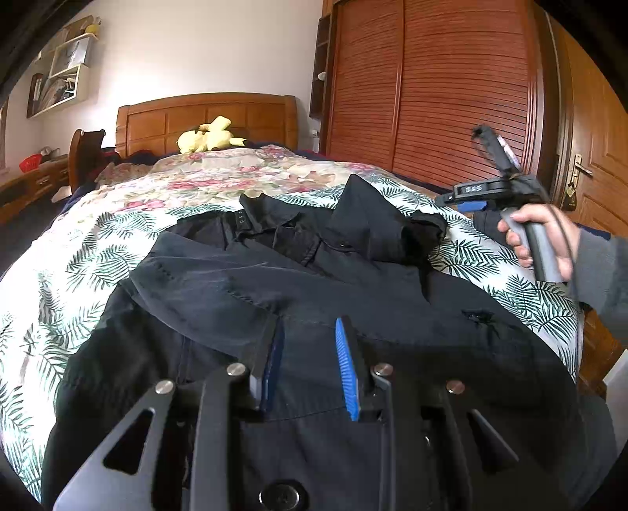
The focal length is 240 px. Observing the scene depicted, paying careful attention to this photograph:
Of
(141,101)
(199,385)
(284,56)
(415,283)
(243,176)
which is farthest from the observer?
(284,56)

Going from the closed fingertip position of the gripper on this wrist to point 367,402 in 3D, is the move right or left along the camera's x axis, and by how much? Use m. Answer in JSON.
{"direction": "right", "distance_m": 0.019}

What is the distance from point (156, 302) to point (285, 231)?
0.841 feet

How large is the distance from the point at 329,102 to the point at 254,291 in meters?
1.722

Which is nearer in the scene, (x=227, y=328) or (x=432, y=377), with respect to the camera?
(x=432, y=377)

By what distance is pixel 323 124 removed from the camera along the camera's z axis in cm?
158.5

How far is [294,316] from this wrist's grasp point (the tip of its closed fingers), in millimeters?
117

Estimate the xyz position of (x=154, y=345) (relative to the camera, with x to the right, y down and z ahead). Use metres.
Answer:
(-0.143, 0.076, 0.175)

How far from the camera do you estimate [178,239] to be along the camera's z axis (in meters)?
0.356

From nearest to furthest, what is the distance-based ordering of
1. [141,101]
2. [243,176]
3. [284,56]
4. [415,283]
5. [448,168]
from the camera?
1. [415,283]
2. [448,168]
3. [243,176]
4. [141,101]
5. [284,56]

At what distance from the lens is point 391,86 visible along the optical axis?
3.185ft

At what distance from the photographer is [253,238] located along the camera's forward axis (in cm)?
40.9

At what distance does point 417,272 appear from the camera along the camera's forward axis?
309mm

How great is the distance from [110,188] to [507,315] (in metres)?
1.440

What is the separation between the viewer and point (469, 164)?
74.3cm

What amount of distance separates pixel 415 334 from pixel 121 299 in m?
0.327

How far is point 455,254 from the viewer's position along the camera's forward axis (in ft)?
1.397

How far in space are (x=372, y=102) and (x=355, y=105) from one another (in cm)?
16.9

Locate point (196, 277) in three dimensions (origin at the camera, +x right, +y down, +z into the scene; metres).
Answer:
(-0.142, 0.020, 0.272)

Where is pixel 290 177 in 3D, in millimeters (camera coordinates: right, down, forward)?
(-84, -338, 931)

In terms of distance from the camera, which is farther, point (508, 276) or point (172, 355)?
point (508, 276)

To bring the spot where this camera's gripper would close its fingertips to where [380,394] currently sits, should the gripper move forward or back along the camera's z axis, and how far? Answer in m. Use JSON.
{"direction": "back", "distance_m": 0.061}

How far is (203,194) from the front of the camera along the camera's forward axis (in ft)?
2.280

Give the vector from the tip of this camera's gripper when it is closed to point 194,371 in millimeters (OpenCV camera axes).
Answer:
(-93, 53, 31)

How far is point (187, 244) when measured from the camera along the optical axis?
34.7 centimetres

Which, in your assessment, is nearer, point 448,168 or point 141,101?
point 448,168

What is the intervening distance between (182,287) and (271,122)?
1860 mm
